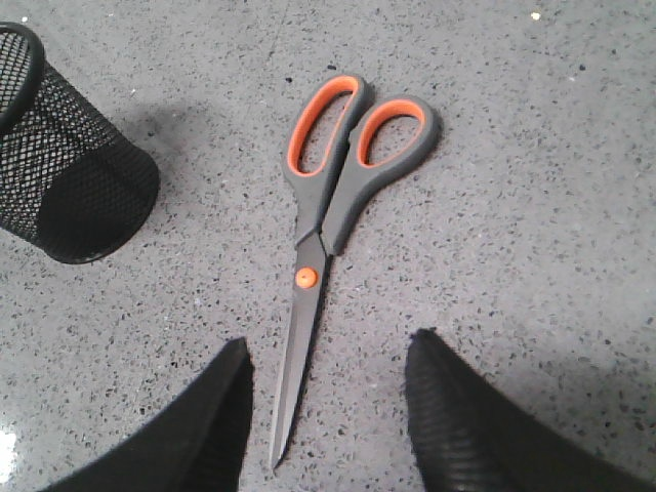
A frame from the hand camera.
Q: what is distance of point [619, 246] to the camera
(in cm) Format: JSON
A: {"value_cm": 20.7}
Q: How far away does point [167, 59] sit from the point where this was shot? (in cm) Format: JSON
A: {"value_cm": 35.3}
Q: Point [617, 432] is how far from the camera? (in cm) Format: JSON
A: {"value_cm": 17.9}
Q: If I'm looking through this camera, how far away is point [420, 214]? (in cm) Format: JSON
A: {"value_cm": 24.0}
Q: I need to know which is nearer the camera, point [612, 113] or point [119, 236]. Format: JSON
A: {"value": "point [612, 113]"}
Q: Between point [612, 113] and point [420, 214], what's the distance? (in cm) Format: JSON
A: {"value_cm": 10.0}
